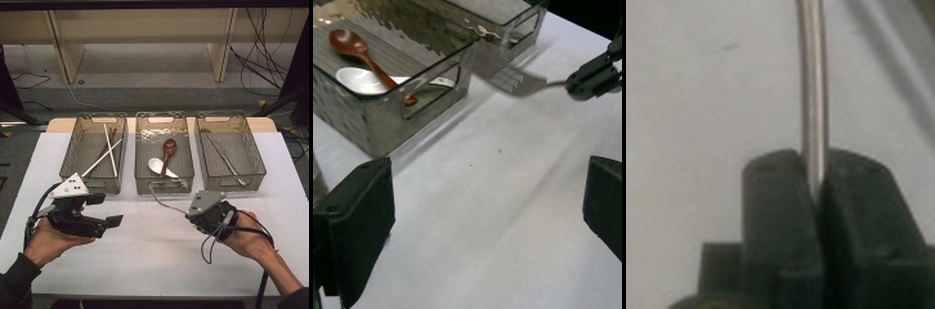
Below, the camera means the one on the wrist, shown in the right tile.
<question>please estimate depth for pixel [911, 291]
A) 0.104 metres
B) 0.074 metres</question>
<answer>B</answer>
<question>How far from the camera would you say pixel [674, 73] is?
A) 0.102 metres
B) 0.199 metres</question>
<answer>B</answer>
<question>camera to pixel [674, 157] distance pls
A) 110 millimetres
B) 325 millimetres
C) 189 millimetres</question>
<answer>C</answer>
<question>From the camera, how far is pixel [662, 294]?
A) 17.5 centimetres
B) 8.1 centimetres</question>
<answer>A</answer>
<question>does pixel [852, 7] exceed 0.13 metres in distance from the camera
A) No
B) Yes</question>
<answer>B</answer>
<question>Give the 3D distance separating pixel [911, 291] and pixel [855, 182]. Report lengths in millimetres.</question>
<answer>21 millimetres</answer>
